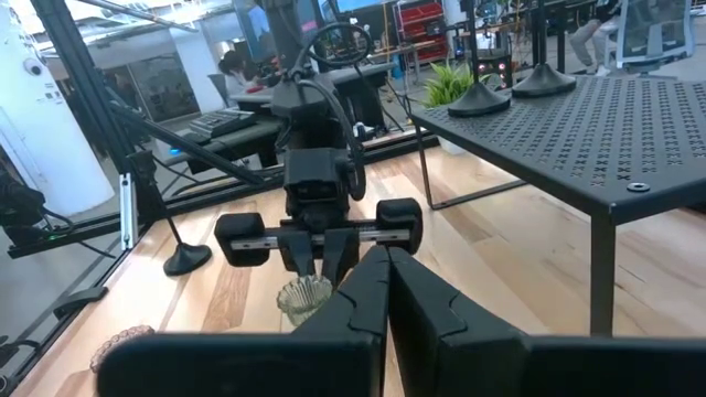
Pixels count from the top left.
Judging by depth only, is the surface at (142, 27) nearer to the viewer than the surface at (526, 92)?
nope
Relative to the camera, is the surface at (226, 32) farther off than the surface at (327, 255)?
yep
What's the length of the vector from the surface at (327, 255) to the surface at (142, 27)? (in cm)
409 centimetres
